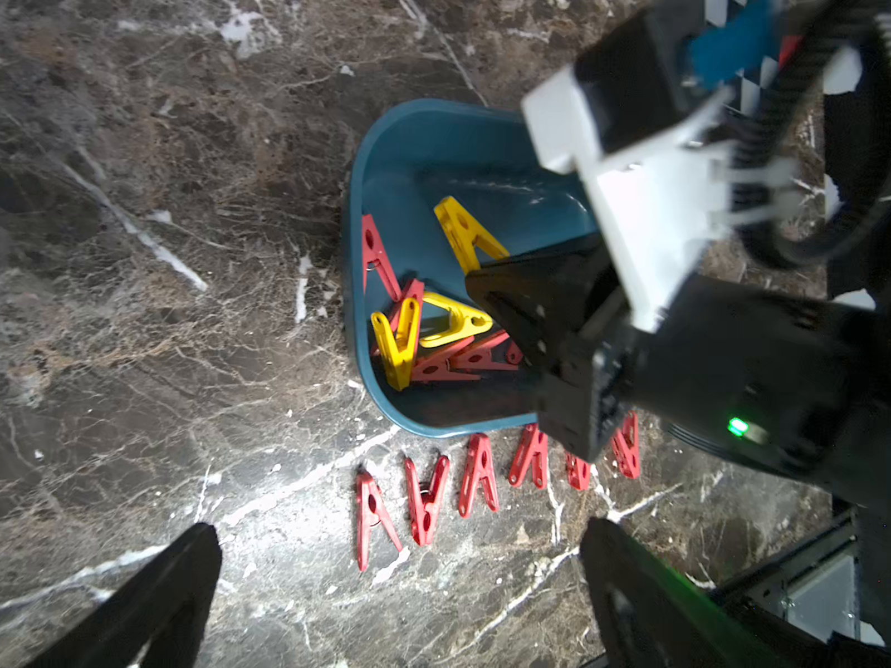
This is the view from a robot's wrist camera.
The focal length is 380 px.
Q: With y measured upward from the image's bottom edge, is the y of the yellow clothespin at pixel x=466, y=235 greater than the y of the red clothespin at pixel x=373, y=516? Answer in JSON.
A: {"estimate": "yes"}
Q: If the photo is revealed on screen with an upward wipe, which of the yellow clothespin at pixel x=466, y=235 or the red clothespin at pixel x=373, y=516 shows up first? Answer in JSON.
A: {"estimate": "the red clothespin"}
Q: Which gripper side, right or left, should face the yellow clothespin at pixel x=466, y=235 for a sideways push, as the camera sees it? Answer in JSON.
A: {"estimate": "right"}
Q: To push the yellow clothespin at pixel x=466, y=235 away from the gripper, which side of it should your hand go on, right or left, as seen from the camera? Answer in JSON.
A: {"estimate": "left"}
